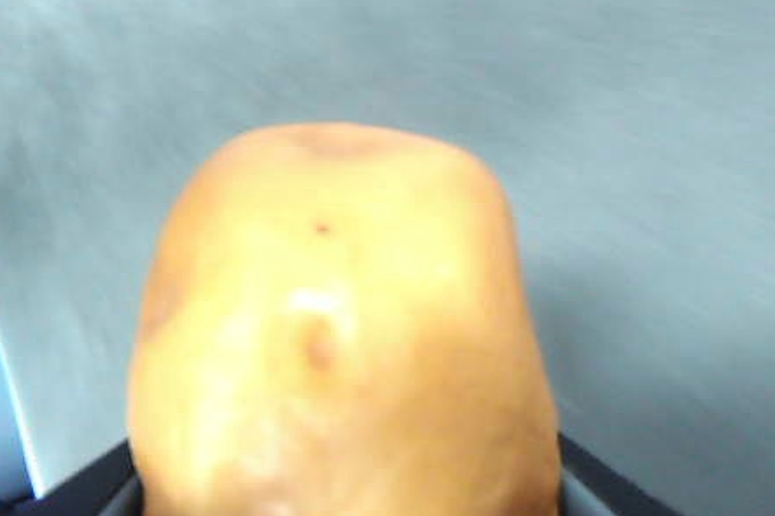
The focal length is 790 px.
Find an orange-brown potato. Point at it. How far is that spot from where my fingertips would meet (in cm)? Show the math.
Where the fingertips would meet: pixel (357, 436), depth ≈ 13.4 cm
Orange-brown potato: pixel (347, 427), depth ≈ 9.8 cm
Ahead = object depth − fingertip depth = 9.8 − 13.4 = -3.6 cm
Right of the fingertips ≈ -0.1 cm
Down from the fingertips ≈ -0.8 cm
Distance = √(ahead² + right² + down²) = √((-3.6)² + (-0.1)² + (-0.8)²) = 3.7 cm
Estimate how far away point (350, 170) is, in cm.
11.3
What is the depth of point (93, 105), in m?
0.270
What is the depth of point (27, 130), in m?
0.268
